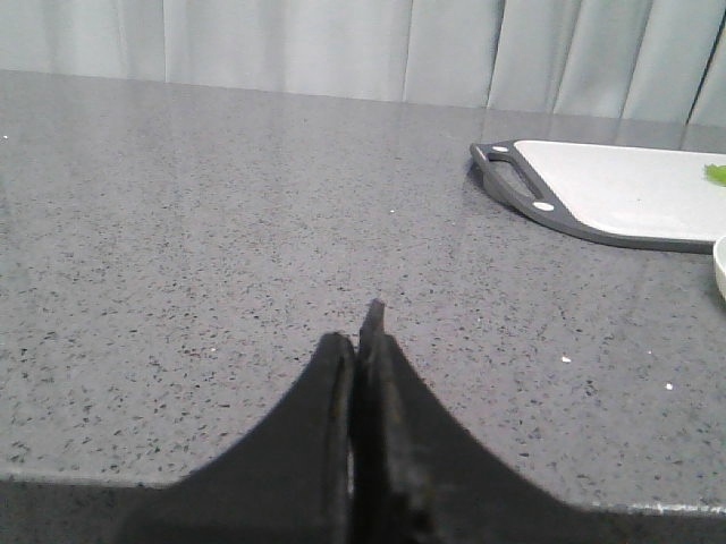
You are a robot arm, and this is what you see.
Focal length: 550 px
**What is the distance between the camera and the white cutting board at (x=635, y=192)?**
46.5 cm

